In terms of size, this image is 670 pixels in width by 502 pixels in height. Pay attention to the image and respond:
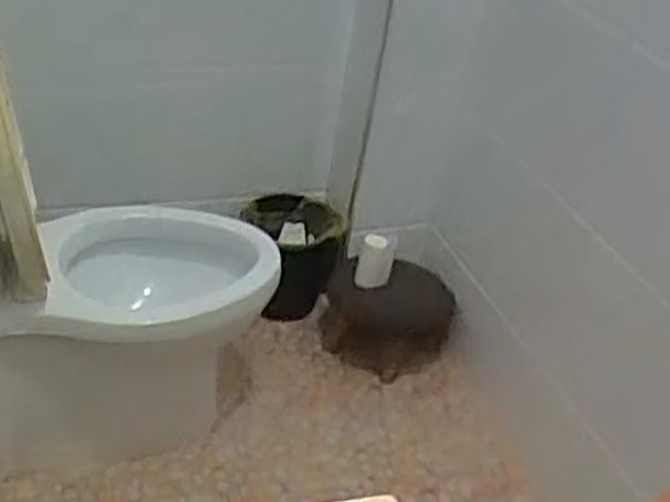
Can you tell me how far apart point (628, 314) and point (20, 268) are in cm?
91.4

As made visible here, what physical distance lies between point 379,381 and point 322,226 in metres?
0.383

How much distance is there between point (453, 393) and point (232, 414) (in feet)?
1.629

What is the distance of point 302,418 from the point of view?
1.982m

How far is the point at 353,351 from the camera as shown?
2.021 metres

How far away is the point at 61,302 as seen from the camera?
4.818 ft

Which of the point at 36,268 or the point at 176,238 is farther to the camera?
the point at 176,238

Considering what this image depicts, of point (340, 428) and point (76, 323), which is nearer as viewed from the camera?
point (76, 323)

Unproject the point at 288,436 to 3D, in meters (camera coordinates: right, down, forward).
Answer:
(-0.101, 0.406, 1.960)

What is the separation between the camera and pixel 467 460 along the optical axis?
6.281 ft

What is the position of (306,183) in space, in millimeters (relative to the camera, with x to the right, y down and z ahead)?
(-71, -157, 2165)

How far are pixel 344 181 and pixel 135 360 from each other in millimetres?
749

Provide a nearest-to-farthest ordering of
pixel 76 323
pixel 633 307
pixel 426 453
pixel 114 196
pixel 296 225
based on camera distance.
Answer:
pixel 633 307 → pixel 76 323 → pixel 426 453 → pixel 296 225 → pixel 114 196

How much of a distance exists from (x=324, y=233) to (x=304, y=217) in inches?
3.25

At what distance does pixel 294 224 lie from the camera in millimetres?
2097

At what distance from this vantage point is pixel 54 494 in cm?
162.5

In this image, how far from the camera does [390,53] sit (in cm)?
192.7

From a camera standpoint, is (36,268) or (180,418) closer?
(36,268)

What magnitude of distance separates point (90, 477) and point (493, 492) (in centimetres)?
76.9

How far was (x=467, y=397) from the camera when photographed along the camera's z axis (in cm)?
202.4

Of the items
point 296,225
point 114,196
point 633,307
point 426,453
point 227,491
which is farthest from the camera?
point 114,196

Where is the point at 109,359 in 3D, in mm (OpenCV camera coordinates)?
(-412, 198, 1604)

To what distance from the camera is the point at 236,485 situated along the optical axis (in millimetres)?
1699
